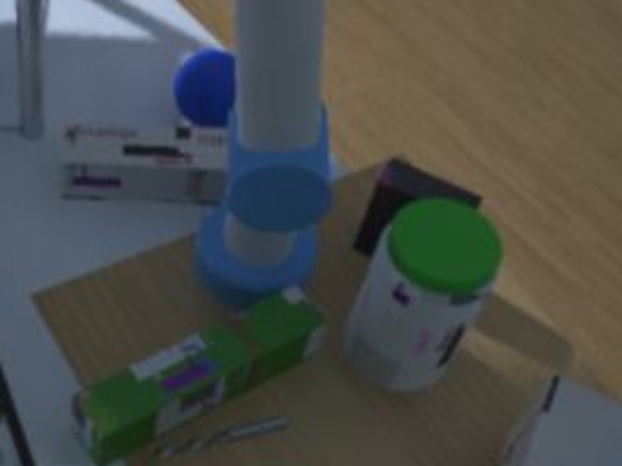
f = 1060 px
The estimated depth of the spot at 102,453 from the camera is 0.690 m.
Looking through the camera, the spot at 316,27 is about 0.643 m away.
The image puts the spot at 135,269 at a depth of 0.821 m.
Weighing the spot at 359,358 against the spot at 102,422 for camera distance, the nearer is the spot at 102,422.
